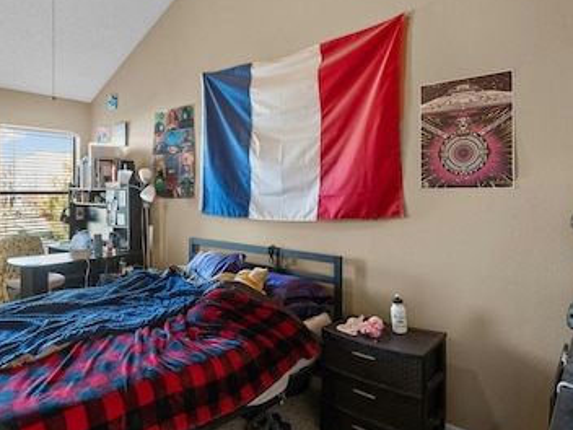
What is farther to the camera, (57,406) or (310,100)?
(310,100)

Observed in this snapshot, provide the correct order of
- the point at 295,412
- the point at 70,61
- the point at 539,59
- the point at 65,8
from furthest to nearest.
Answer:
the point at 70,61, the point at 65,8, the point at 295,412, the point at 539,59

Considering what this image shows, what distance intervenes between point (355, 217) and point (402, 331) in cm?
69

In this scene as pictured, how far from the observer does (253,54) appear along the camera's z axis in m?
2.99

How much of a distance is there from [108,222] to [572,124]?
142 inches

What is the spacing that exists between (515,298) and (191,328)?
1.60m

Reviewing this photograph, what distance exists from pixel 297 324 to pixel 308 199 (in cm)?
84

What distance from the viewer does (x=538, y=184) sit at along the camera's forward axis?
2.14 meters

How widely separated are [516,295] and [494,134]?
79 centimetres

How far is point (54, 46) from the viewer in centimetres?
342

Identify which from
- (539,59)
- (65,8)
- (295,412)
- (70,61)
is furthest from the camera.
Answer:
(70,61)

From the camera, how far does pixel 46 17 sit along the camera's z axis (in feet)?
10.1

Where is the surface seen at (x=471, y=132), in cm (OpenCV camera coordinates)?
(91, -43, 226)

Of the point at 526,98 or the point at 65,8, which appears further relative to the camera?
the point at 65,8

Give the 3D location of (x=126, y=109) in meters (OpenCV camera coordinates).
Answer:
(-1.70, -1.10, 4.02)

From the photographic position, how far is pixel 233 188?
10.3 ft

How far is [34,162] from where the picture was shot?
4.18 metres

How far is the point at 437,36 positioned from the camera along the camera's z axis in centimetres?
231

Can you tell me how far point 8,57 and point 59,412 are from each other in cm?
347

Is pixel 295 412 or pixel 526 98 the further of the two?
pixel 295 412

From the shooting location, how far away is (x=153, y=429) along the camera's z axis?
61.1 inches

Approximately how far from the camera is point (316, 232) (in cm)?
283

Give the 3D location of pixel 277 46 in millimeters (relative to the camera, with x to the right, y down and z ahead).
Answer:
(-87, -1203, 2874)
